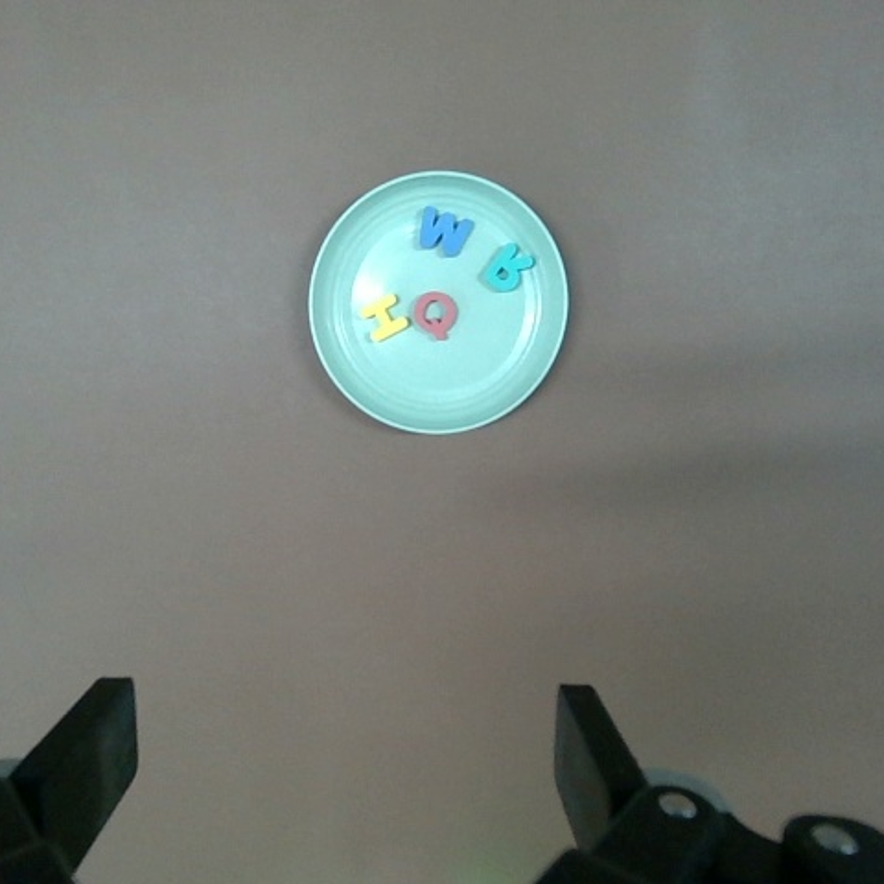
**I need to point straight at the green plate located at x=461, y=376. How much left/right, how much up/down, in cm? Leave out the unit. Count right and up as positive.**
6.5, 8.5

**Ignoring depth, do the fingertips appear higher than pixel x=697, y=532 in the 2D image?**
no

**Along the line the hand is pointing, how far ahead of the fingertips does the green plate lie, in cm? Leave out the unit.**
42.3

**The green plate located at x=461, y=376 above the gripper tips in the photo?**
yes

